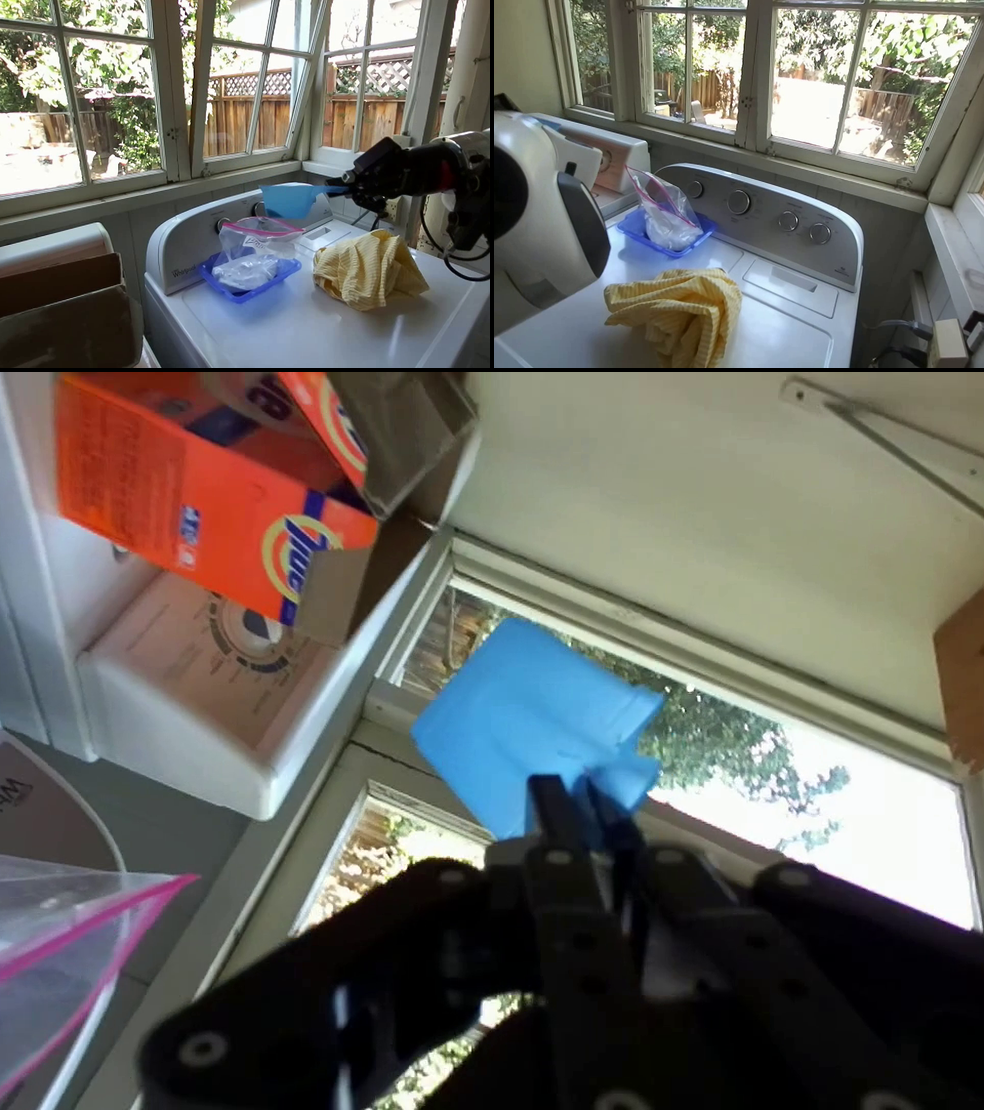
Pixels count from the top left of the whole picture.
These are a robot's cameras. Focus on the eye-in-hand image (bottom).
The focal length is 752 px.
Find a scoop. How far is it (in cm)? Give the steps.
Pixel: (528, 715)
Opposite edges: (477, 819), (607, 670)
Apparent size = sqrt((607 - 477)**2 + (819 - 670)**2) = 198 px
True size ~ 4.7 cm
Depth = focal length * true size / apparent size = 752 * 4.7 / 198 = 17.9 cm
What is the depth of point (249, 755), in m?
0.64
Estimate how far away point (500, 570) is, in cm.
132.7
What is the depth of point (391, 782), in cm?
103.0
